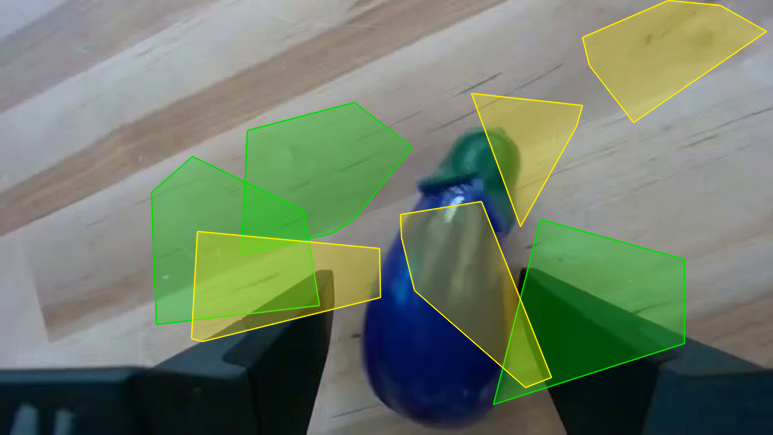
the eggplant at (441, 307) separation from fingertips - 0.023m
